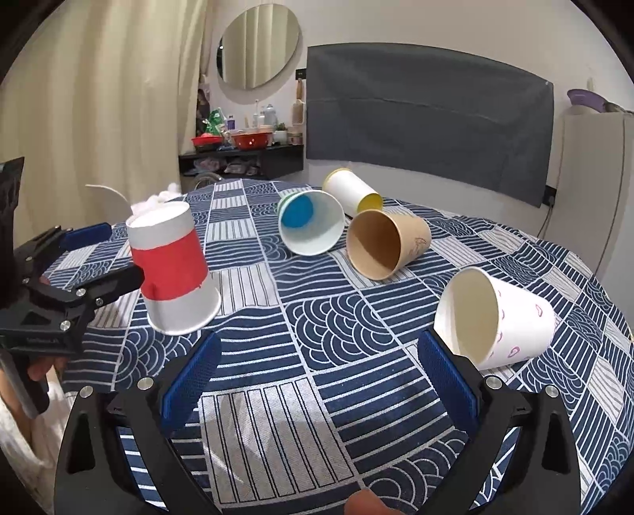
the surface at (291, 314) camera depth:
19.9 cm
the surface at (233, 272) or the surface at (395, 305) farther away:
The surface at (233, 272)
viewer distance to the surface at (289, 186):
55.1 cm
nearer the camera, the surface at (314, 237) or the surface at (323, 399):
The surface at (323, 399)
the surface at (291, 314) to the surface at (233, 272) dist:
9.0 cm
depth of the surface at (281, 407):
12.7 cm
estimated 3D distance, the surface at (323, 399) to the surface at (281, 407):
2.6 cm
